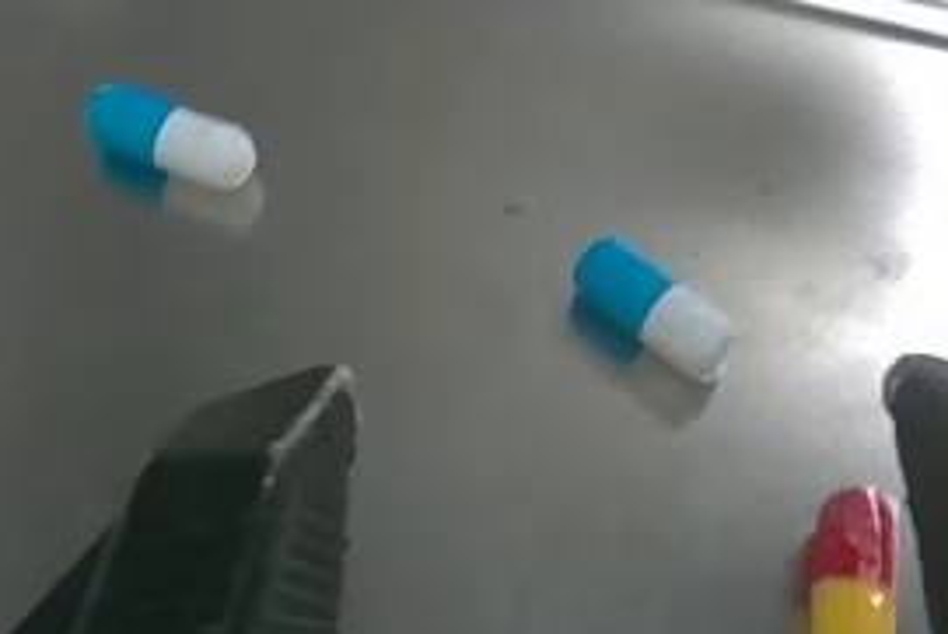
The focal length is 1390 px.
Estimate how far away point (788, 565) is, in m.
0.130
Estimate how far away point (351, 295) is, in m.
0.147
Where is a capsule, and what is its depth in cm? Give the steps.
Pixel: (617, 278)
Edges: (581, 256), (726, 360)
Size in the image = √((726 − 581)² + (360 − 256)²) = 178 px
Physical size ≈ 1.9 cm
Distance = focal length × physical size / size in the image = 1390 × 1.9 / 178 = 14.8 cm
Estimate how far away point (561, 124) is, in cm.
16.2
